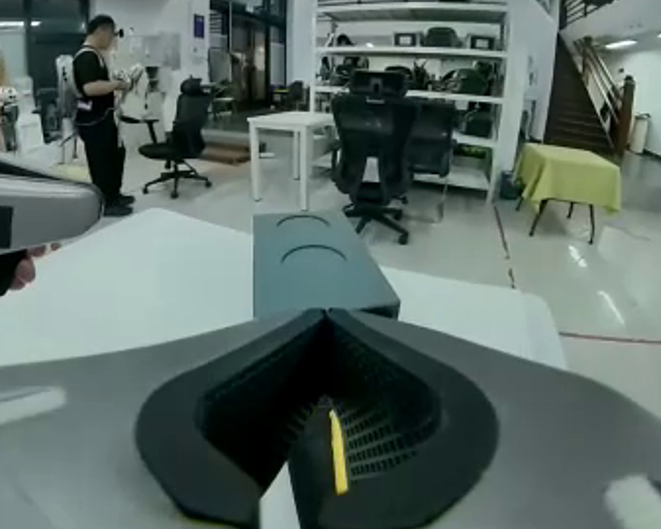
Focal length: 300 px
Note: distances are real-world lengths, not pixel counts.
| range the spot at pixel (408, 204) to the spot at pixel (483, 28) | 2.17 m |
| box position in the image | (318, 263) |
